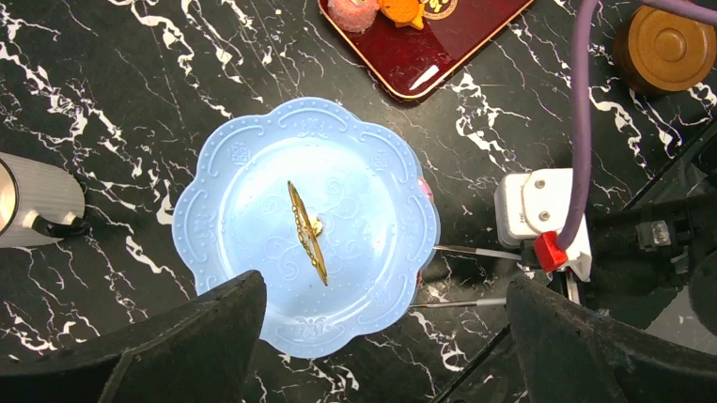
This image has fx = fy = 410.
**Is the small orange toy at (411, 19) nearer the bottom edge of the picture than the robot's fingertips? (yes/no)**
no

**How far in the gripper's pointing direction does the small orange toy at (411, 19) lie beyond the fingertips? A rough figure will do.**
around 39 cm

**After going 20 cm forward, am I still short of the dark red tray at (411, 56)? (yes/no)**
yes

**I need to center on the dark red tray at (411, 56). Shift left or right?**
right

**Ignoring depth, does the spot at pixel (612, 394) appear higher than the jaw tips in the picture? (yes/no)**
no

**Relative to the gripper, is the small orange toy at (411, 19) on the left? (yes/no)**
no

